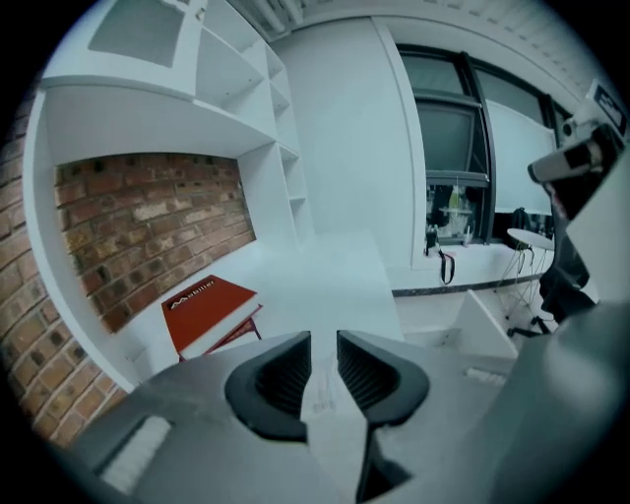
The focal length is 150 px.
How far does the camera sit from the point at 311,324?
0.286 metres

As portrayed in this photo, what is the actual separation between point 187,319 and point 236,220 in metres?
0.597

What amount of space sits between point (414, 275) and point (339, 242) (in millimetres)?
931

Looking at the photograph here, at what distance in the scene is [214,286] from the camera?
31.6 centimetres

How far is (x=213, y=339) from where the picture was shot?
0.190 meters

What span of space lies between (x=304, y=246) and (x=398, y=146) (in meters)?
0.982

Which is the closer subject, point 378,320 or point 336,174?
point 378,320

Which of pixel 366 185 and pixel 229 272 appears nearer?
pixel 229 272

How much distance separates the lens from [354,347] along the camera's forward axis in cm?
8.4

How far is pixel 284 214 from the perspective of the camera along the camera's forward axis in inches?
25.31

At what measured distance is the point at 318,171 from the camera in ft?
3.396

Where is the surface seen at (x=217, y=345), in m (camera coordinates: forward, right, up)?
(0.194, -0.167, -0.148)

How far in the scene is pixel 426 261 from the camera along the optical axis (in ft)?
3.722

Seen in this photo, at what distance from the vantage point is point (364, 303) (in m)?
0.315

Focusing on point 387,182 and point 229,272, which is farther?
point 387,182

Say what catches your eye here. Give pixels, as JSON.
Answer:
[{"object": "thin clear wad", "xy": [321, 388]}]

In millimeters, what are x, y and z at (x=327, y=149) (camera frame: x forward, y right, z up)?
(954, 63, 783)

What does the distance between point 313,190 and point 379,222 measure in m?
0.574
